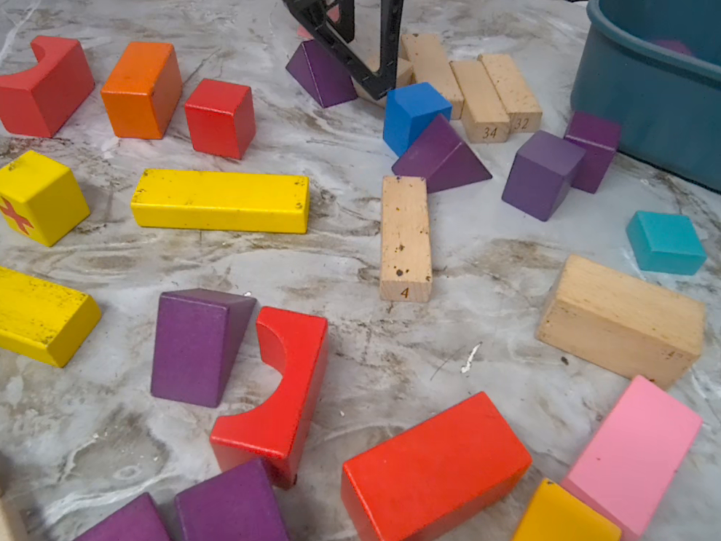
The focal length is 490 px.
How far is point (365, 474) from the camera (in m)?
0.16
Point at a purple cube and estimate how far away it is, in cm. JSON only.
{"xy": [548, 162], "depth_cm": 26.3}
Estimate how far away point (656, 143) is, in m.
0.30
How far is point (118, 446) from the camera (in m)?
0.19
